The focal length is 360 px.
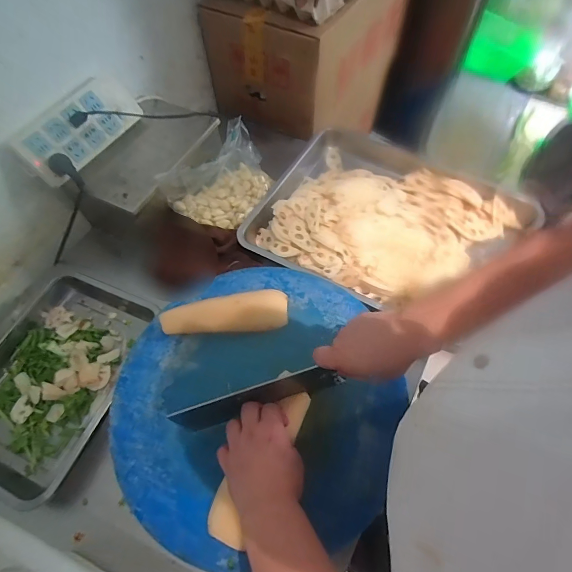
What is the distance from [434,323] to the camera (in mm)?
387

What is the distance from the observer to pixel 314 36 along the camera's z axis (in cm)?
74.2

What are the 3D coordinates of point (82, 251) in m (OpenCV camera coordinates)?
(-0.455, -0.077, 0.812)

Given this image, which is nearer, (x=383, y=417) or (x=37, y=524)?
(x=383, y=417)

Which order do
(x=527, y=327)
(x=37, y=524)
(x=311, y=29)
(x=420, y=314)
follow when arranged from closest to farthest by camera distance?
(x=527, y=327) < (x=420, y=314) < (x=37, y=524) < (x=311, y=29)

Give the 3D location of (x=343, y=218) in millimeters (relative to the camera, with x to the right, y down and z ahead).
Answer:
(106, -124, 668)

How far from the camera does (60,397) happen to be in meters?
0.60

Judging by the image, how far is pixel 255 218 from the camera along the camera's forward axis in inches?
30.39

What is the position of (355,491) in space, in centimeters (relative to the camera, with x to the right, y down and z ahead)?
(8.9, 26.4, 46.7)

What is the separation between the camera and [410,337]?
0.40 metres

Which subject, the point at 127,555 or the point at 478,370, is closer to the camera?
the point at 478,370

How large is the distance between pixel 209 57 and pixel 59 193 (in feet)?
1.62

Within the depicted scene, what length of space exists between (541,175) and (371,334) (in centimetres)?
59.2

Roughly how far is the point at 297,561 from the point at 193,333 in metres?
0.36

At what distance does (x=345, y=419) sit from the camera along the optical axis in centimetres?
51.0

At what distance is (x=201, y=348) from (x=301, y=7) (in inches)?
27.73

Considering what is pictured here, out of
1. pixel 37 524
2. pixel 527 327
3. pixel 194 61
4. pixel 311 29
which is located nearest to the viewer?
pixel 527 327

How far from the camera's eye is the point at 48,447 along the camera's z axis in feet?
1.95

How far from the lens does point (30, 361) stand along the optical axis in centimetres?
60.8

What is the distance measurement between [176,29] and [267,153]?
323mm

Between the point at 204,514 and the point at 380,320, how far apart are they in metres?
0.33

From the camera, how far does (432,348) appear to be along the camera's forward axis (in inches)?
15.38
